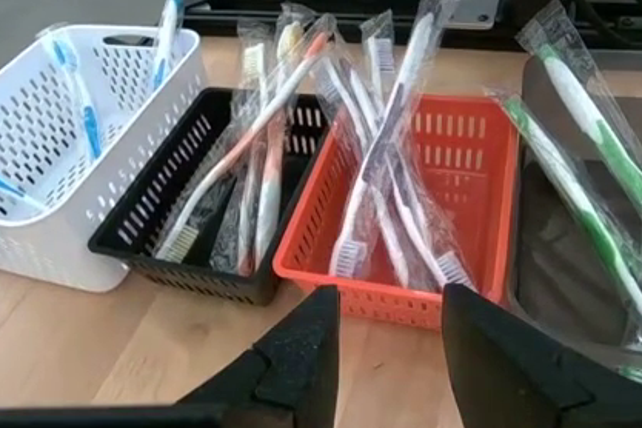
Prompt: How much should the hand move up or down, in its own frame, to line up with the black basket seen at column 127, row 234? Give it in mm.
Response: 60 down

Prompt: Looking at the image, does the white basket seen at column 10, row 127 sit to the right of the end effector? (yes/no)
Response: no

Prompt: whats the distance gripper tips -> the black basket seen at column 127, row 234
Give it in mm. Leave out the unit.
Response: 241

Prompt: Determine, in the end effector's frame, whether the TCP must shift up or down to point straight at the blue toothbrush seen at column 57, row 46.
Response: up

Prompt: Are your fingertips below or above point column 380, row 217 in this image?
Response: below

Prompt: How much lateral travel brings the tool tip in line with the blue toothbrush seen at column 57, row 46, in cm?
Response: 23.3 to the left

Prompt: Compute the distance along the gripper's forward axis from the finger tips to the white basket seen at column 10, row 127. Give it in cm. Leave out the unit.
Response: 27.6

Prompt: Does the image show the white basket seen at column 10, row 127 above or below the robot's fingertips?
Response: above

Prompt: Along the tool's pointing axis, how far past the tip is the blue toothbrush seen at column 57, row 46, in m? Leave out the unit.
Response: 0.311

